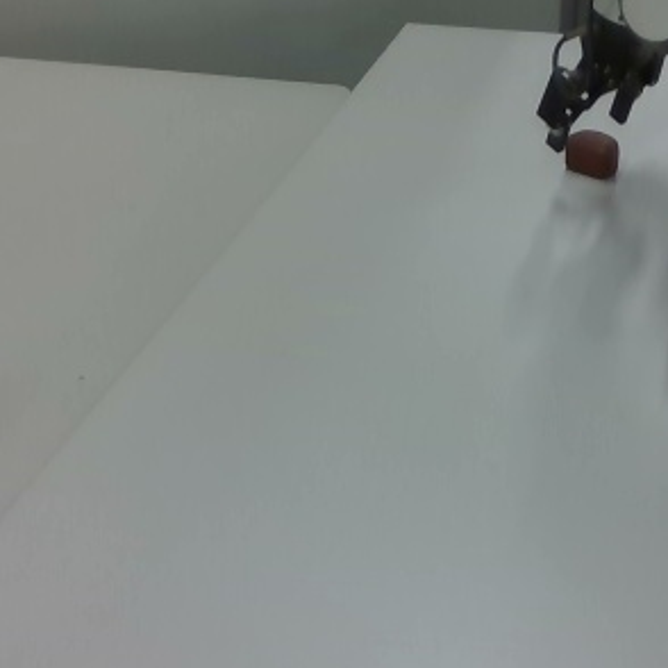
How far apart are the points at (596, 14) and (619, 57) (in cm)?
4.9
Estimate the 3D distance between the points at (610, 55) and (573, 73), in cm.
4.0
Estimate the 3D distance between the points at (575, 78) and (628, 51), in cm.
5.7
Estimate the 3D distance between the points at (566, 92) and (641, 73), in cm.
13.6
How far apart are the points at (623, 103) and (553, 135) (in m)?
0.100
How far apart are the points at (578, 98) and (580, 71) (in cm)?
3.6
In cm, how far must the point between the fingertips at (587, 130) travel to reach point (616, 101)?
4.8
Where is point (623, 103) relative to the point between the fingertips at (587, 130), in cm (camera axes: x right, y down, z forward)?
4.0, -3.0, 0.0
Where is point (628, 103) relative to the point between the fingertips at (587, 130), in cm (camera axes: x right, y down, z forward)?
4.3, -2.9, -0.6
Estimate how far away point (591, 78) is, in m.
1.416
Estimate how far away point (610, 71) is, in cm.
142.7
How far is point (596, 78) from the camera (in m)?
1.421
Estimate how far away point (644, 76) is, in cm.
149.4
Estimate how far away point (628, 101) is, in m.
1.504
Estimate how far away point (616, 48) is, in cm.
138.0
